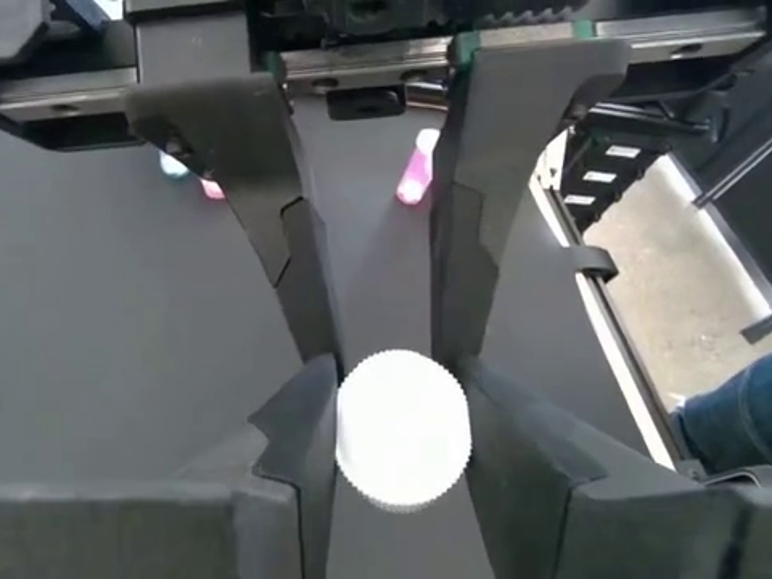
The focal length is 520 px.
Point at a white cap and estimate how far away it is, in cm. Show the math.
Position in the image: (404, 430)
Opposite edges: (400, 512), (407, 351)
Apparent size = sqrt((407 - 400)^2 + (512 - 351)^2) = 161 px
Physical size ≈ 2.9 cm
Depth = focal length * physical size / apparent size = 520 * 2.9 / 161 = 9.4 cm
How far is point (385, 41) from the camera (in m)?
0.114
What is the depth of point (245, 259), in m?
0.371
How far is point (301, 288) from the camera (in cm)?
11.4
